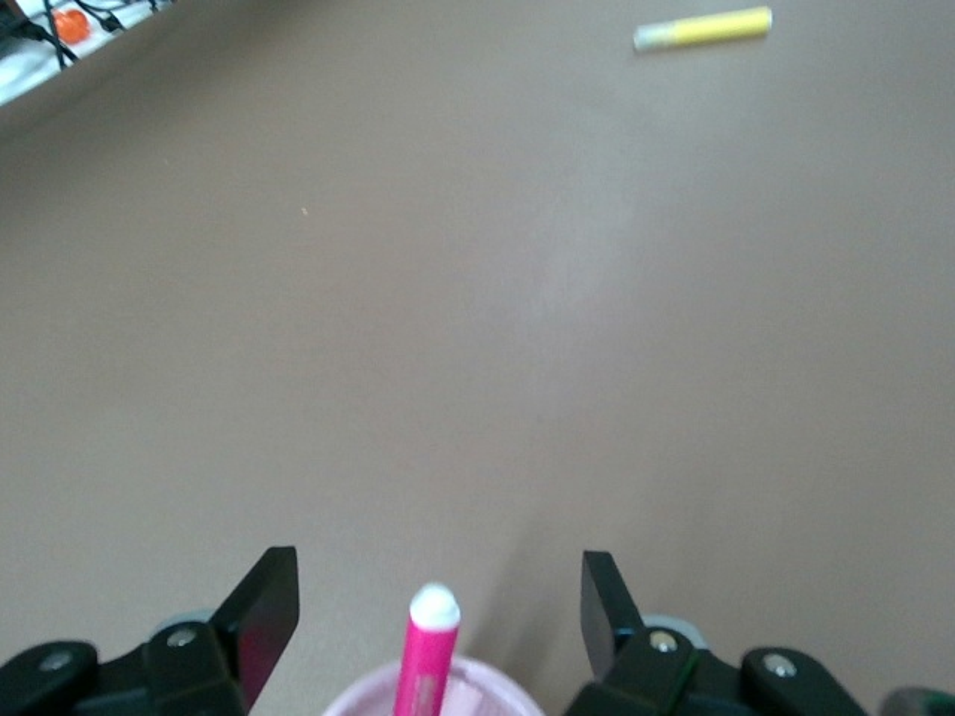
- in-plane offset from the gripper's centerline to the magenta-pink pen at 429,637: 0.6 centimetres left; 3.0 centimetres down
